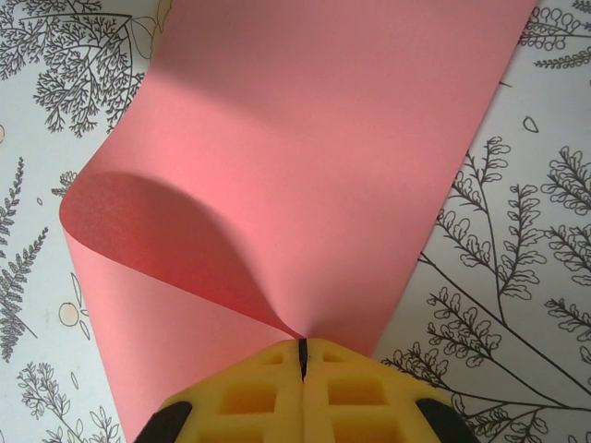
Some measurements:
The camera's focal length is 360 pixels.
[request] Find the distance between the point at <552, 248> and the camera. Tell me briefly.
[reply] Somewhere near 8.1 centimetres.
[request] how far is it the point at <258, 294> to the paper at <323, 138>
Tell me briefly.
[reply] About 4.6 centimetres.
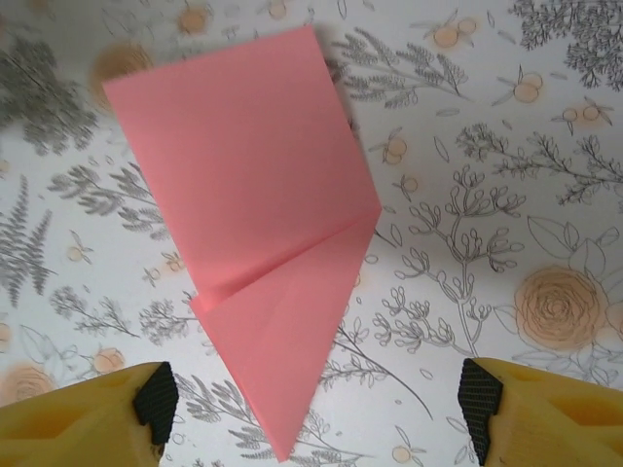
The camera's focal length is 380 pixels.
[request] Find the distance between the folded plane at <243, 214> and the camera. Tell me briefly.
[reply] Somewhere near 18.1 centimetres.
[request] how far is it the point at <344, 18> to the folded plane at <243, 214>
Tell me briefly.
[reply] About 11.5 centimetres.
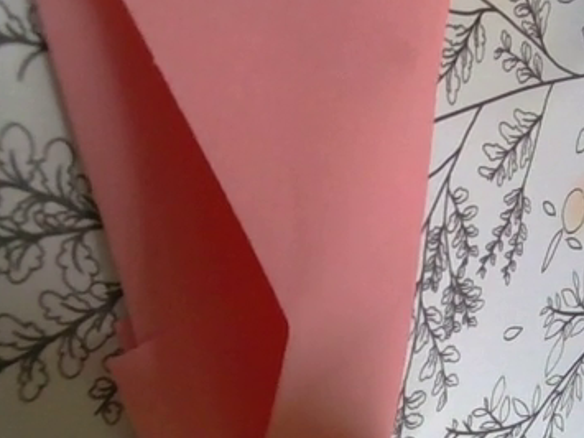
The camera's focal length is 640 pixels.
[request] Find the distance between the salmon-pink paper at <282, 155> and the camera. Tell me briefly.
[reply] Somewhere near 7.4 centimetres.
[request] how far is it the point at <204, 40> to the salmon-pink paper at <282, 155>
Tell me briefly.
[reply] About 1.5 centimetres.
